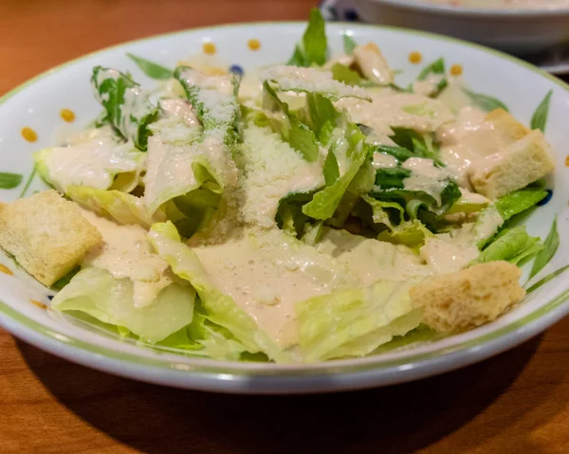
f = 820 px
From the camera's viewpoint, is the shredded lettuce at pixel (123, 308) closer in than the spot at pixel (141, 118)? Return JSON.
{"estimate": true}
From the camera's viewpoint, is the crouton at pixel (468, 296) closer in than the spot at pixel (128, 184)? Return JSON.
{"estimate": true}
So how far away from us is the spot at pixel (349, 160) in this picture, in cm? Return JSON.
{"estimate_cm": 28.2}
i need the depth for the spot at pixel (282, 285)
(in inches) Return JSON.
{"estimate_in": 10.5}
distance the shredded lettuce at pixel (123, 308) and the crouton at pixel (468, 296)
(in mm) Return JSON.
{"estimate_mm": 105}
